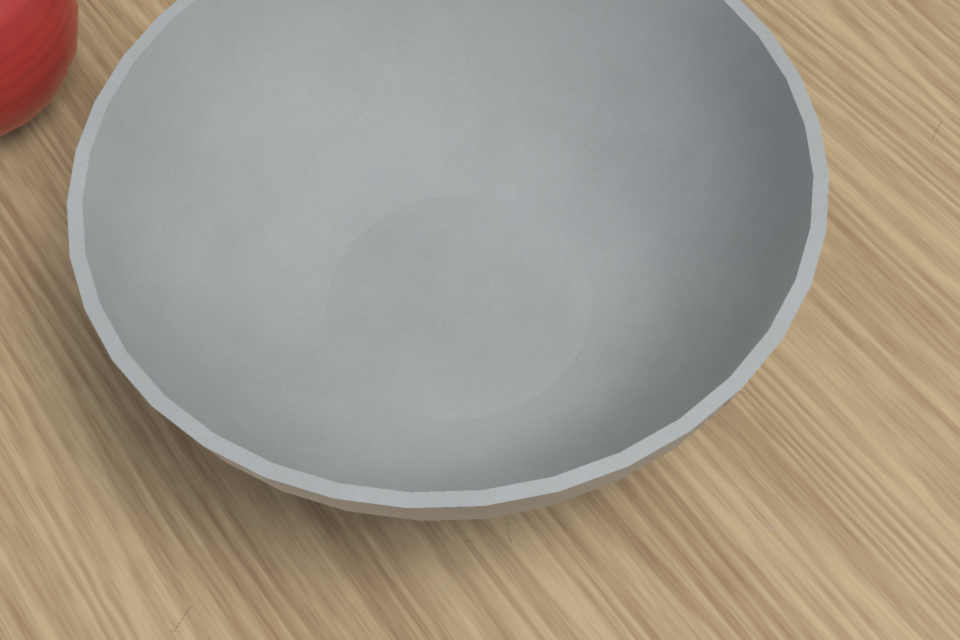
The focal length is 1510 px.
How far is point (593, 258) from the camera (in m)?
0.34
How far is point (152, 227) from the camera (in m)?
0.32
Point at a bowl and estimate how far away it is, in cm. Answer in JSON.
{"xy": [446, 237], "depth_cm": 34.9}
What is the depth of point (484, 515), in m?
0.27
